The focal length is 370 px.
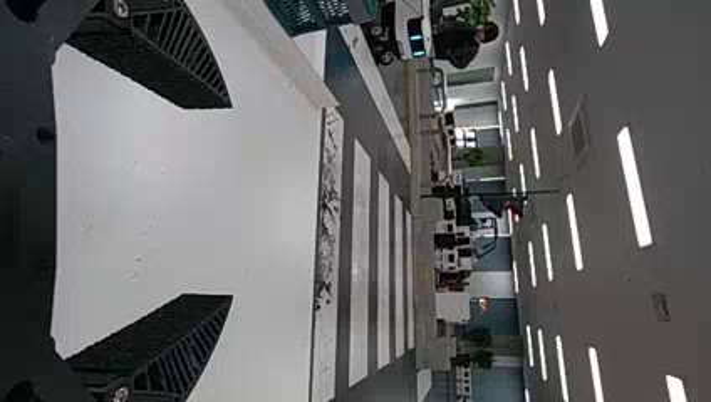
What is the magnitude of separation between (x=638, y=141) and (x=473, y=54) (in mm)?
2192

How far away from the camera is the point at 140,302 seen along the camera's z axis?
0.33 metres

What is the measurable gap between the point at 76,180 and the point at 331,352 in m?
2.64

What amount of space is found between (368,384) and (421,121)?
5.41 metres

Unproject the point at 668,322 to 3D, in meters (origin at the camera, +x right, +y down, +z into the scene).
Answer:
(2.760, 1.109, 3.248)

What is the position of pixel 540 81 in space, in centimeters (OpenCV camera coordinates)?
(378.5, -249.9, 763.4)

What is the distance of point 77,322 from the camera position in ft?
0.90

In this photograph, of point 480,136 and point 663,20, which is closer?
point 663,20

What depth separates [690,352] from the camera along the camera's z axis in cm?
296.2

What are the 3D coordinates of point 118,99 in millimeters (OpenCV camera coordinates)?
(-216, -89, 321)

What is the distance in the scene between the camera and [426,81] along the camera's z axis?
8.16 meters

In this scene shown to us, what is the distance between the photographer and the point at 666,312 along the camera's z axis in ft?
10.74

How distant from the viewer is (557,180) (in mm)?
6824

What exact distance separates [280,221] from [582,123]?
5787 mm

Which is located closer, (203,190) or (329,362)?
(203,190)

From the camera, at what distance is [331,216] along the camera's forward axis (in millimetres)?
2836

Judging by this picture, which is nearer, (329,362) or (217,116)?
(217,116)

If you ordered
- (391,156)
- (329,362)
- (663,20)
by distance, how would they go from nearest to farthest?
1. (329,362)
2. (663,20)
3. (391,156)

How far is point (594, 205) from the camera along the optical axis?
195.30 inches

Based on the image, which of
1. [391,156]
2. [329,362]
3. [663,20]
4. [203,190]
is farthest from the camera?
[391,156]

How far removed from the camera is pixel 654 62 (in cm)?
324.0

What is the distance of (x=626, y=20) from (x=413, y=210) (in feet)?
13.12

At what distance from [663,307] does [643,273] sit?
1.495 ft
